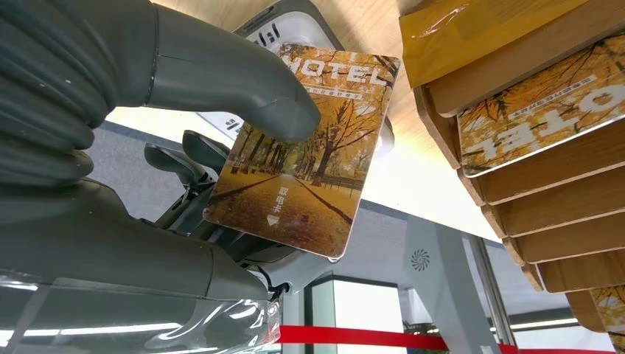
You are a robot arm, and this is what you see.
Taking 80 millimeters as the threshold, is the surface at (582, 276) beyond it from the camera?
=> yep
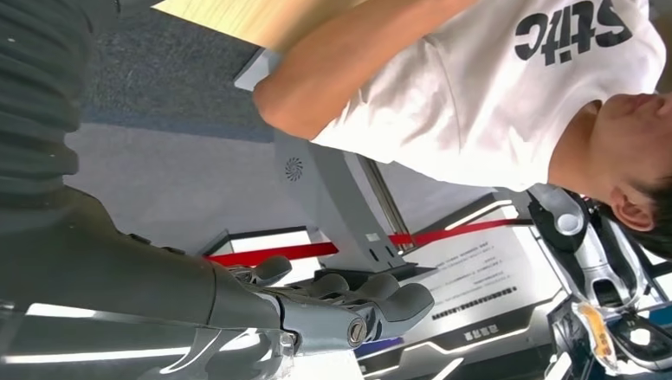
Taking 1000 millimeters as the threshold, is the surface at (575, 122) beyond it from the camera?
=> nope
